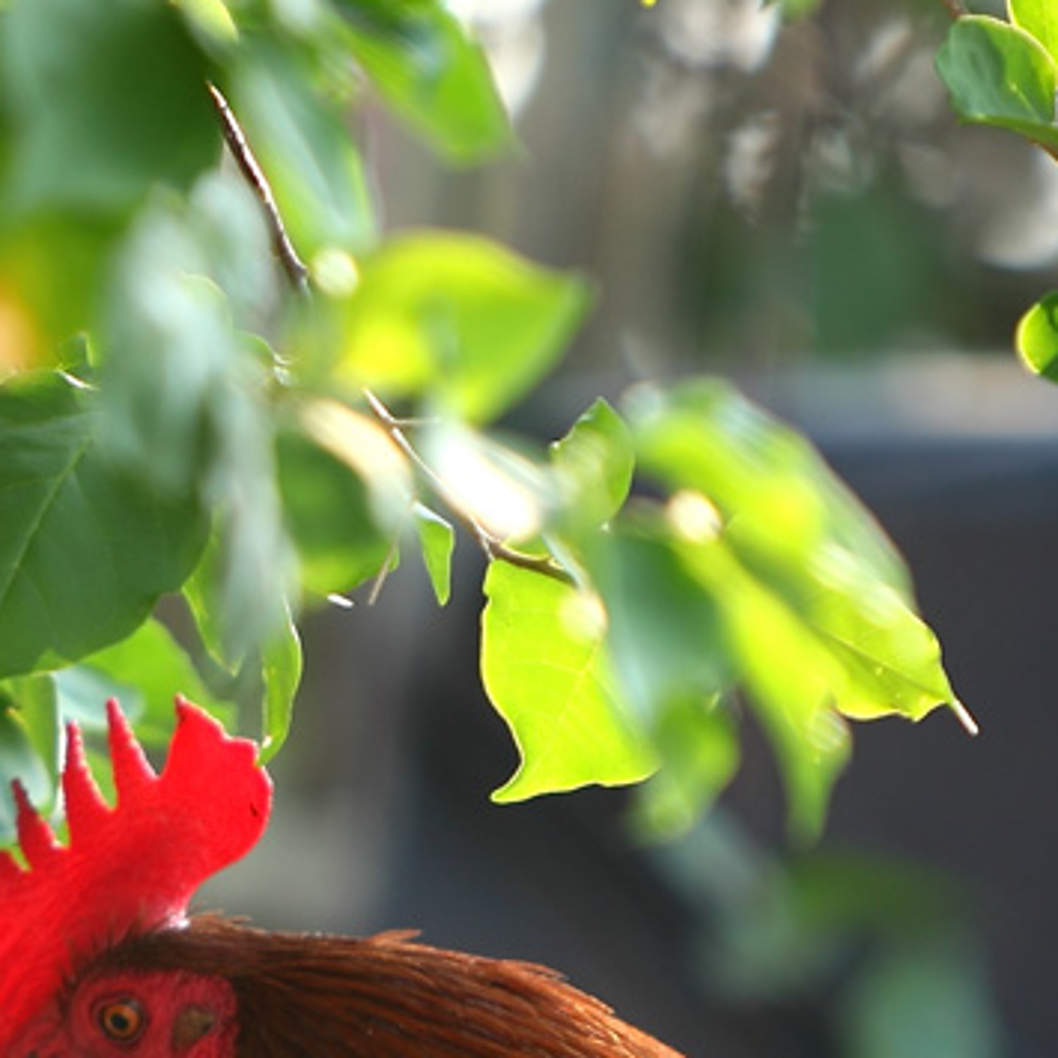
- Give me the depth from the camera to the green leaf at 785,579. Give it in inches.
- 24.4in
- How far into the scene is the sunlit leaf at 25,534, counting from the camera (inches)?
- 28.7in
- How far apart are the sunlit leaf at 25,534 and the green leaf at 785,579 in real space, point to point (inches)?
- 7.0in
